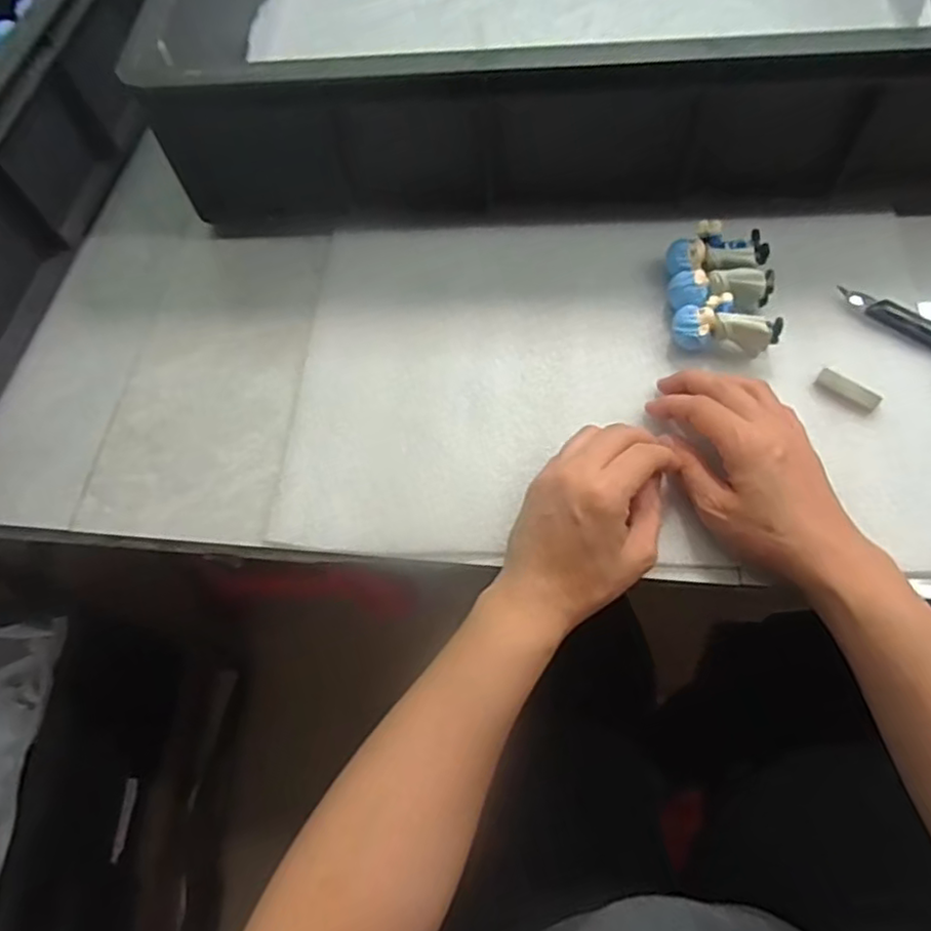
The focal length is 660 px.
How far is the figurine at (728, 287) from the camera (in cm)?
43.1
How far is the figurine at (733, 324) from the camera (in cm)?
42.0
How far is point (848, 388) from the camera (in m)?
0.403
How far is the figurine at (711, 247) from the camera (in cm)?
44.5
